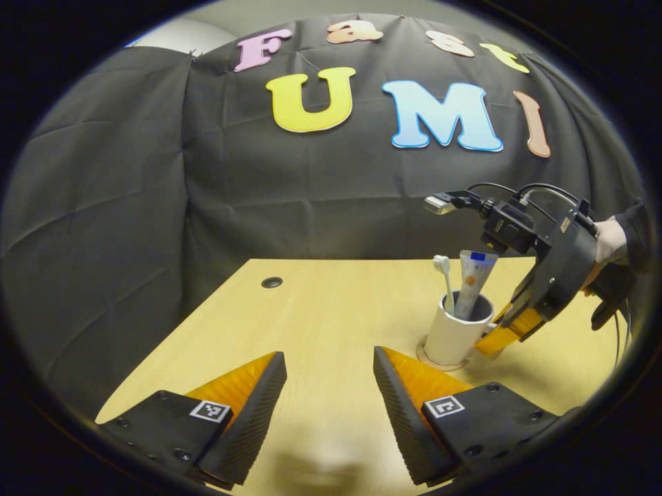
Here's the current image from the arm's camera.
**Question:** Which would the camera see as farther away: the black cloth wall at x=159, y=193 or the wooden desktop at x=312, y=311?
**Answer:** Between the black cloth wall at x=159, y=193 and the wooden desktop at x=312, y=311, the object deeper in the scene is the black cloth wall.

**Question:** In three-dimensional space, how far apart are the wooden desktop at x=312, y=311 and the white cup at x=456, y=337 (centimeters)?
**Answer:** A straight line from the wooden desktop at x=312, y=311 to the white cup at x=456, y=337 would be 31.3 cm long.

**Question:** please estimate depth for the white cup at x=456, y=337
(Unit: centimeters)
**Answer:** Seen from the camera, the white cup at x=456, y=337 lies at a depth of 26.2 cm.

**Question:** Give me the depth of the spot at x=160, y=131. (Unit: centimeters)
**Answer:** The camera sees the spot at x=160, y=131 at a depth of 66.2 cm.

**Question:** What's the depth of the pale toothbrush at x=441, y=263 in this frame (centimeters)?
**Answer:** The range from the camera to the pale toothbrush at x=441, y=263 is 25.9 cm.

